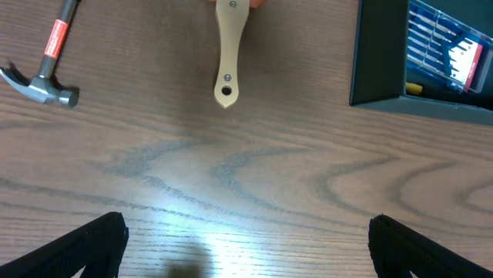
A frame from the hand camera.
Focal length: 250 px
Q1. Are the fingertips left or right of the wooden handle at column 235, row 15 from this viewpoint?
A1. Right

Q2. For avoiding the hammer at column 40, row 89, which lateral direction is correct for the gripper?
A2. Right

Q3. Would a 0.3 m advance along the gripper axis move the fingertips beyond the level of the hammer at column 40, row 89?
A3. Yes

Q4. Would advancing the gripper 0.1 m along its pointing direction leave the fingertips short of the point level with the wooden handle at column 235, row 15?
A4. Yes

